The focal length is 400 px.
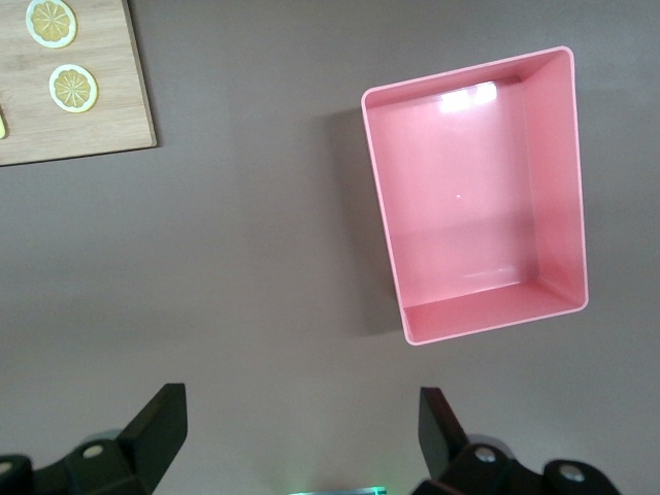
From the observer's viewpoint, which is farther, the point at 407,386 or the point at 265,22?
the point at 407,386

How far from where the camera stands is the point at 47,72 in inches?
19.92

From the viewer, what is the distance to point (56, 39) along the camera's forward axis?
0.498m

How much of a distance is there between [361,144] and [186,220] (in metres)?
0.272

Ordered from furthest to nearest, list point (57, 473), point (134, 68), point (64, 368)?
point (64, 368), point (134, 68), point (57, 473)

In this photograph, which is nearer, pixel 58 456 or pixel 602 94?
pixel 602 94

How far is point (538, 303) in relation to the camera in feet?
1.777

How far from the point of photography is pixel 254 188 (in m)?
0.567

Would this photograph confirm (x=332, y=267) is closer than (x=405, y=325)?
No

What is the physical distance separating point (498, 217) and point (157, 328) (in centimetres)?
54.1

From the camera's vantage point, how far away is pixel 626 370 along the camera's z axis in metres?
0.649

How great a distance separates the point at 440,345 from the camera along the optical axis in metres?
0.631

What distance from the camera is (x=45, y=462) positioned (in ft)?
2.172

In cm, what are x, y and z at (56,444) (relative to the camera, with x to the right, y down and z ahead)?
(-45.8, 32.5, 65.5)

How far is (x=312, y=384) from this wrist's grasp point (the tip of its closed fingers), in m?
0.503

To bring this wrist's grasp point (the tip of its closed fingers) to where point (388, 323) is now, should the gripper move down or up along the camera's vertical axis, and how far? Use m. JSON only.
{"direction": "down", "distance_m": 0.055}

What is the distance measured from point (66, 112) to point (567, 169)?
645mm

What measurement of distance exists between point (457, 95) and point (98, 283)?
22.97 inches

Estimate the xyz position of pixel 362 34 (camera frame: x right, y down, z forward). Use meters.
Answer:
(0.039, -0.283, 0.522)

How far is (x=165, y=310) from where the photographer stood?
605 mm

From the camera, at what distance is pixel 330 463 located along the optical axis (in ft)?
2.227

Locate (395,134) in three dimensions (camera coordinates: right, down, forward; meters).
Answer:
(0.087, -0.158, 0.551)

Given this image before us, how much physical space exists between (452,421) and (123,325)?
1.995 ft

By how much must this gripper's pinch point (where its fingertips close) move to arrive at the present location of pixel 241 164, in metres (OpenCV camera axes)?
(-0.116, -0.178, 0.394)

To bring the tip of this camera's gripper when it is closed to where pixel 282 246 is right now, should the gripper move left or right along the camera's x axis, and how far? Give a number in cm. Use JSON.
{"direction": "left", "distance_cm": 6.3}

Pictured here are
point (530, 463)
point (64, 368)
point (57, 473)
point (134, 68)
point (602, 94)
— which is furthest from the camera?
point (530, 463)

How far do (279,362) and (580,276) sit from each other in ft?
1.455
